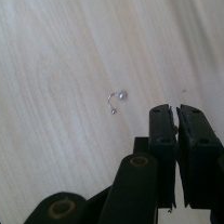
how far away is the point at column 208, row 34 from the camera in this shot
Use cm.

14.7 centimetres

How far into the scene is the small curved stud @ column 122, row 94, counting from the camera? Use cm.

15.8 centimetres

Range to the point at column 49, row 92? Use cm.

16.4 centimetres

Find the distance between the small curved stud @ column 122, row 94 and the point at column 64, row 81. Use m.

0.039 metres

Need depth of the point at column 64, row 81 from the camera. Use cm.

16.2 centimetres

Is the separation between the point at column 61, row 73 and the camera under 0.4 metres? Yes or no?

yes

